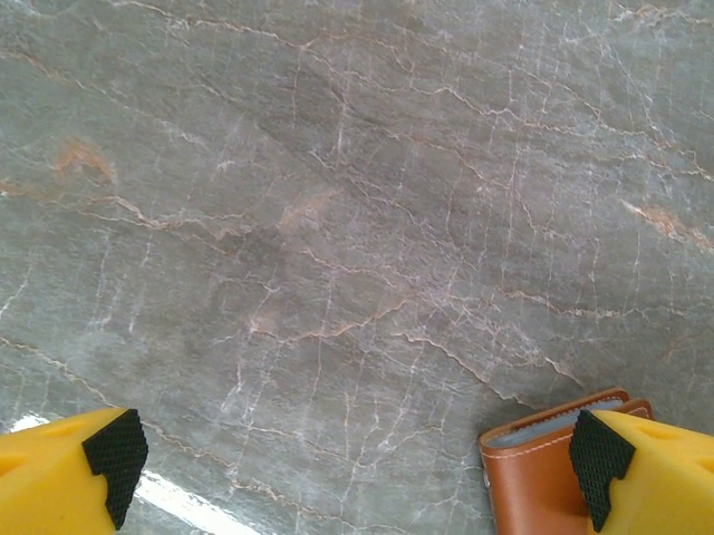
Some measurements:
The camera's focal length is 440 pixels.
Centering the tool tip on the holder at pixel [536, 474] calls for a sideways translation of 6.9 centimetres to the right.
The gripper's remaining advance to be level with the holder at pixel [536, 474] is 4.8 centimetres.
